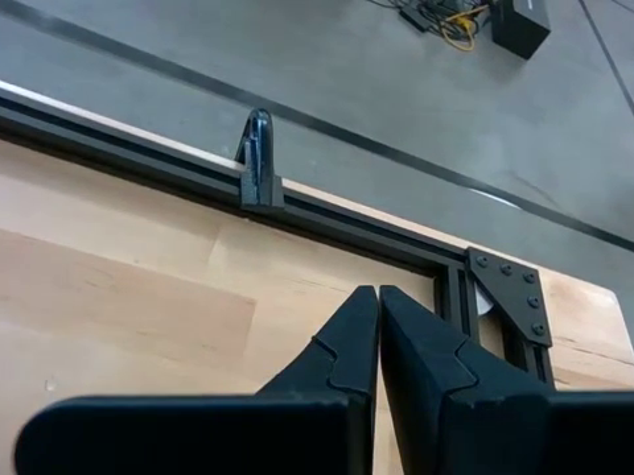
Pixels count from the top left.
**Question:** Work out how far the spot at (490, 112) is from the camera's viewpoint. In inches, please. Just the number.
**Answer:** 85.6

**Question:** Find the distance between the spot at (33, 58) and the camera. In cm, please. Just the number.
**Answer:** 141.6

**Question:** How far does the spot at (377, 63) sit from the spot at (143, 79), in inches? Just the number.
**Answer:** 42.8

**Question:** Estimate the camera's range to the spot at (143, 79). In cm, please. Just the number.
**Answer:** 152.1

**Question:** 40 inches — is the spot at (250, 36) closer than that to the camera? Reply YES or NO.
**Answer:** NO

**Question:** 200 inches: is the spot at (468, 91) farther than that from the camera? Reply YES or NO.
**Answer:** NO

